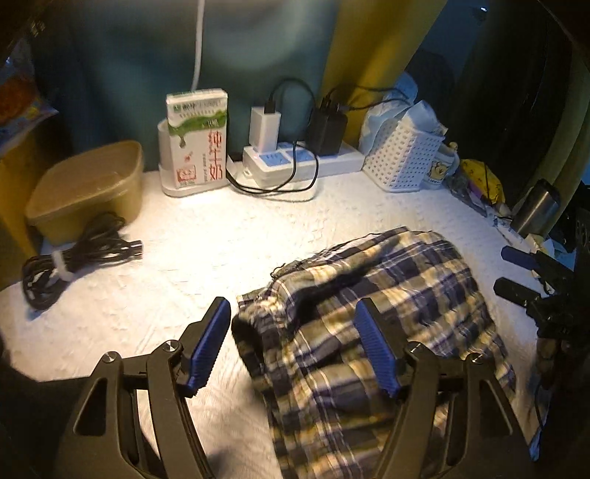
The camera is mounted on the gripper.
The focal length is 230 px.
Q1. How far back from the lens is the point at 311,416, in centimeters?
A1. 9.6 centimeters

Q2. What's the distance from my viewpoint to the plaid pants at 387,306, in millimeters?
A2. 140 millimeters

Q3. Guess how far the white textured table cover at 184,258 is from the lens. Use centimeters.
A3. 19.7 centimeters

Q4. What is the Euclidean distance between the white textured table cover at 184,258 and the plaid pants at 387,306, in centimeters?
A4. 17.9 centimeters

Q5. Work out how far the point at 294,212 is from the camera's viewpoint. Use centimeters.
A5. 26.6 centimeters

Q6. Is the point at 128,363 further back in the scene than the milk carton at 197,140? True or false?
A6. false

